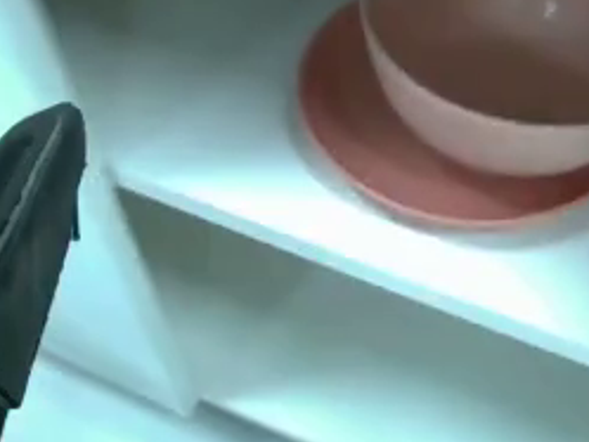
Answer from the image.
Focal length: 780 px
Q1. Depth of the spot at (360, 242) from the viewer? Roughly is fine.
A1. Approximately 13 in.

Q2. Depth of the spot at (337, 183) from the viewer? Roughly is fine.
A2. Approximately 14 in.

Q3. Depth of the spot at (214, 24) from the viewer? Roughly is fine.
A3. Approximately 17 in.

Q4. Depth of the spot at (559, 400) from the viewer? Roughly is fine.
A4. Approximately 22 in.

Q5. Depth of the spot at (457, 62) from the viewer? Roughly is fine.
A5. Approximately 15 in.

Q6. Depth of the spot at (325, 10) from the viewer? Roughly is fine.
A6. Approximately 17 in.

